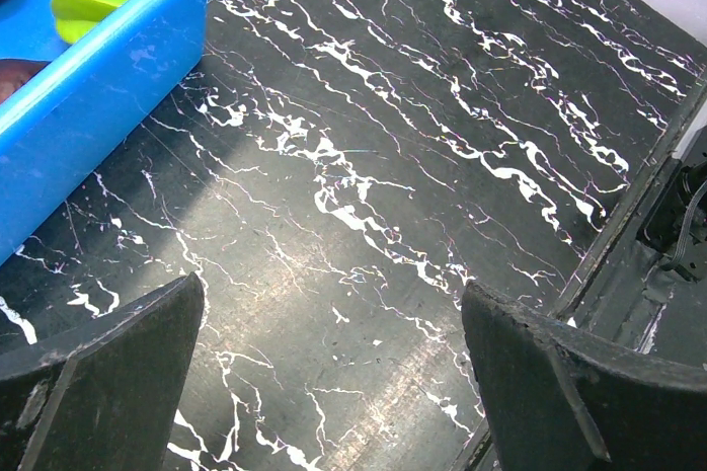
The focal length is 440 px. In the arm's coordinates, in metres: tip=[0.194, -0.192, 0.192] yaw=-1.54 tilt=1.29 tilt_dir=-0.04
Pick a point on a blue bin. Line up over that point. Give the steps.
Blue bin: at (7, 173)
Going straight down, the gripper lands at: (278, 359)
Gap right in the picture ≈ -0.163 m
Gap up in the picture ≈ 0.085 m
Picture right, in the arm's axes = (cos(yaw), sin(yaw)) = (cos(-1.54), sin(-1.54)) = (0.031, -1.000)
Picture up, in the arm's axes = (-sin(yaw), cos(yaw)) = (1.000, 0.031)
Move = gap right × picture right + gap up × picture up = -0.163 × (0.031, -1.000) + 0.085 × (1.000, 0.031) = (0.080, 0.166) m
Goal = tip + move = (0.194, -0.192) + (0.080, 0.166) = (0.274, -0.026) m
Distance to move = √(0.080² + 0.166²) = 0.184 m
Lined up before moving (within 0.02 m)? 0.184 ≥ 0.02, so no
